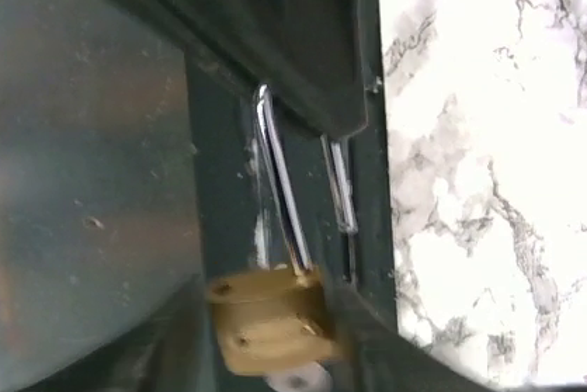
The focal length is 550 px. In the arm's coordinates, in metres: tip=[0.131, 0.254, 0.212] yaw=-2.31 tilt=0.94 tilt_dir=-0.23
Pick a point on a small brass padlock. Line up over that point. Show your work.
Small brass padlock: pixel (271, 314)
Spot straight below the gripper: (266, 295)
Offset right in the image ≈ 0.008 m
Offset up in the image ≈ -0.002 m
Image right, in the arm's axes = (cos(yaw), sin(yaw)) = (cos(-2.31), sin(-2.31)) = (-0.674, -0.739)
Image up, in the arm's axes = (-sin(yaw), cos(yaw)) = (0.739, -0.674)
Move = offset right × image right + offset up × image up = 0.008 × (-0.674, -0.739) + (-0.002) × (0.739, -0.674) = (-0.007, -0.005) m
Target = tip + move = (0.131, 0.254) + (-0.007, -0.005) = (0.124, 0.249) m
Distance to move = √((-0.007)² + (-0.005)²) = 0.009 m
Lined up to begin with (within 0.02 m)? 0.009 < 0.02, so yes
